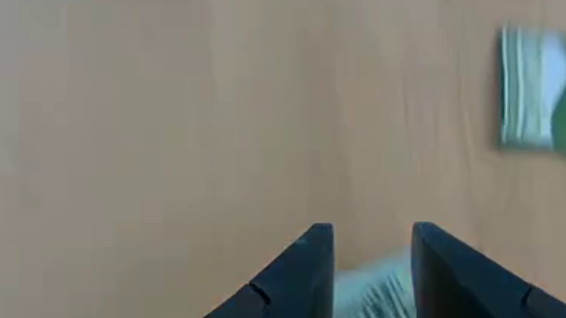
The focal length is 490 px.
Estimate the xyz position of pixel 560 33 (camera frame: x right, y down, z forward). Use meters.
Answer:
(0.118, -0.053, 0.200)

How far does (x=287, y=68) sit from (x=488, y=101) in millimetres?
82

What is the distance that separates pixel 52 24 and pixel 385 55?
12.4cm

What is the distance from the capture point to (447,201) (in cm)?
18.4

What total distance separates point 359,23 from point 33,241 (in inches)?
5.59

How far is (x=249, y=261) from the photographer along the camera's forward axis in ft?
0.571

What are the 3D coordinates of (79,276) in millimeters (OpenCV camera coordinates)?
(-68, 40, 168)

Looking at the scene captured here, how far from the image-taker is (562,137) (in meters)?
0.191

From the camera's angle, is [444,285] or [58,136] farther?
[58,136]

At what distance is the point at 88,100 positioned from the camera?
0.582ft

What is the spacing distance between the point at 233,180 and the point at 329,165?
3.6cm

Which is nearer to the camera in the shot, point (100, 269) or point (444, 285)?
point (444, 285)

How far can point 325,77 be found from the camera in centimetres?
18.7

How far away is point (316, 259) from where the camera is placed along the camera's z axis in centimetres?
8.3

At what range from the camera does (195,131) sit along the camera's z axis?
0.179m

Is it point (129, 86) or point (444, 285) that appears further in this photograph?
point (129, 86)

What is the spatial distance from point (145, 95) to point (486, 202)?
13.5cm

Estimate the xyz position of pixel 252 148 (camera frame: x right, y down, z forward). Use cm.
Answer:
(-1.1, -0.4, 18.0)

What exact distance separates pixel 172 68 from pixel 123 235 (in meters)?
0.062

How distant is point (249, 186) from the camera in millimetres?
178

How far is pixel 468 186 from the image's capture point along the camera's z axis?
0.186m
